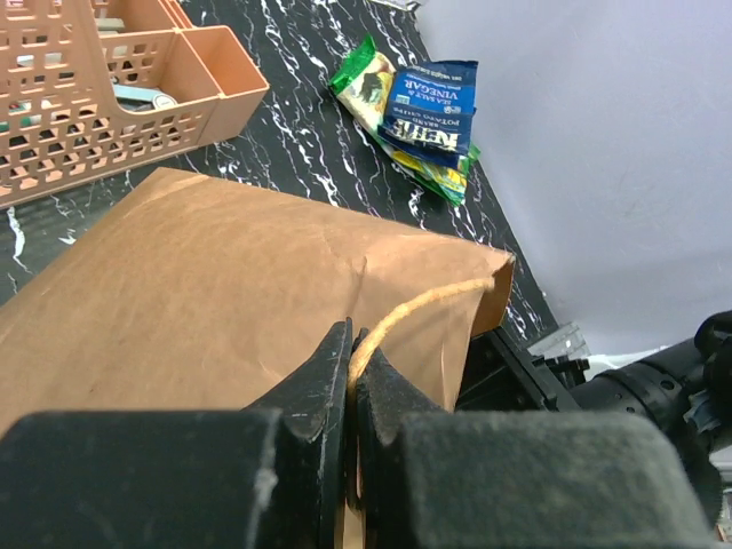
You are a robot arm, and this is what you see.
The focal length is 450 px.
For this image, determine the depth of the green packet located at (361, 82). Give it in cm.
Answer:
I'd estimate 67.3 cm.
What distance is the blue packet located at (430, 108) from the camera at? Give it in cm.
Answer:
72.1 cm from the camera.
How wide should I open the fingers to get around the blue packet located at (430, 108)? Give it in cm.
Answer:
13.8 cm, roughly.
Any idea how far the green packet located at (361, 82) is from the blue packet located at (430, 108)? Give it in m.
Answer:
Approximately 0.123 m.
